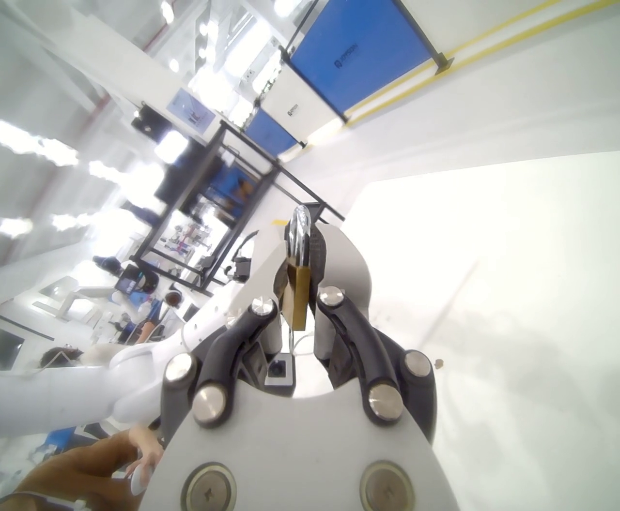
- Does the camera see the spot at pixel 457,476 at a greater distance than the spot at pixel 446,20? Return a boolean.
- false
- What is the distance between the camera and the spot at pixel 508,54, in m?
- 1.31 m
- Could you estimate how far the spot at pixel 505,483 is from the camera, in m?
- 0.20 m
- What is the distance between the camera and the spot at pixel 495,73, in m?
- 1.34 m
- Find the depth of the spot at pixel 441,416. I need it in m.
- 0.28 m
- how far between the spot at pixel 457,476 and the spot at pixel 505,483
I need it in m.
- 0.05 m
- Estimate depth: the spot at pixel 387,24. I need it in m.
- 1.81 m
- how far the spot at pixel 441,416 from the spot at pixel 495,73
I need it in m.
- 1.97 m
